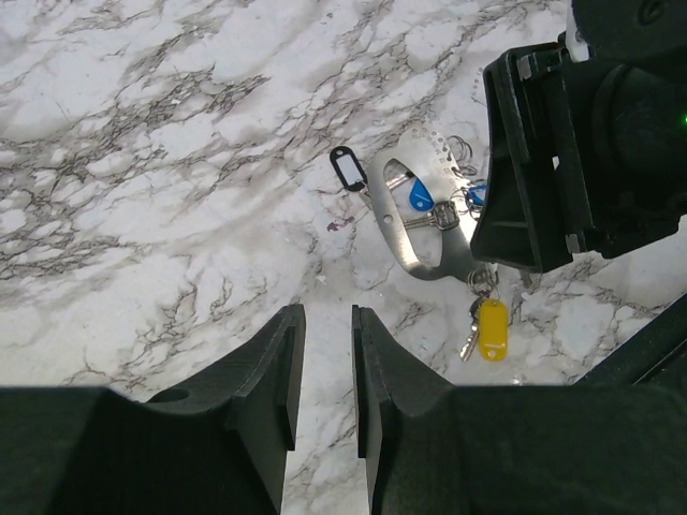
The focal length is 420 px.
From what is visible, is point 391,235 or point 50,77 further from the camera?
point 50,77

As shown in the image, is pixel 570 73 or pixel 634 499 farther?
pixel 570 73

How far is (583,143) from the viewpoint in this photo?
17.2 centimetres

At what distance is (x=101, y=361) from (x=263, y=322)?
0.123 meters

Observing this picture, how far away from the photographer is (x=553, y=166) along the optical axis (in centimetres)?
19.3

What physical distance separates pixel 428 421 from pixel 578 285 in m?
0.355

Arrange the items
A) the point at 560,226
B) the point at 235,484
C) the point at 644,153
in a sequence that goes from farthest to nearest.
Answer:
the point at 560,226 → the point at 644,153 → the point at 235,484

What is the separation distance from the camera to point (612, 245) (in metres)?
0.183

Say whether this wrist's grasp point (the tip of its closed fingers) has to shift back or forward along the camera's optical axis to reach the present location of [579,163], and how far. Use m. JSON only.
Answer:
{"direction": "forward", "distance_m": 0.024}

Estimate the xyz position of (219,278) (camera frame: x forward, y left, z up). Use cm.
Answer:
(33.7, 10.2, -1.3)

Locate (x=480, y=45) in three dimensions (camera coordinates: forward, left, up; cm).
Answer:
(43.2, -13.8, 22.5)

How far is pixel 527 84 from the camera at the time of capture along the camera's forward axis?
0.180 meters

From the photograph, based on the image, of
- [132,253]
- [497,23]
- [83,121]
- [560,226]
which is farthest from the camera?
[497,23]

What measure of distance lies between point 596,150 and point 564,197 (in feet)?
0.082

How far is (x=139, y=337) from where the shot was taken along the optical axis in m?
0.318

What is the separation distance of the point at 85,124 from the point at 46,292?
0.524 ft

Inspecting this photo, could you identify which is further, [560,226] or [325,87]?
[325,87]

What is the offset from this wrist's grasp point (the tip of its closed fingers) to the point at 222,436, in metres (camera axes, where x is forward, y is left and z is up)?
(-0.090, 0.011, -0.006)

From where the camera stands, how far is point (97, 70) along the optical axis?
405 mm

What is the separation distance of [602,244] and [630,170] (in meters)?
0.033

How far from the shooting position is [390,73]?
41.5cm

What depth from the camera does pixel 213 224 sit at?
352 mm

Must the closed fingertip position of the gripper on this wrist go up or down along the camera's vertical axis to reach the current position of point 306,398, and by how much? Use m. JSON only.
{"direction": "down", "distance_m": 0.081}

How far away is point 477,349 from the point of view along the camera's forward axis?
325 mm

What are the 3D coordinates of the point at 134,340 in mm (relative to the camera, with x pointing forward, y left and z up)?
(317, 161, -59)

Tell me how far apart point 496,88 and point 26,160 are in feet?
1.292

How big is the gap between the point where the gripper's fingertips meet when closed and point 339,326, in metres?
0.180
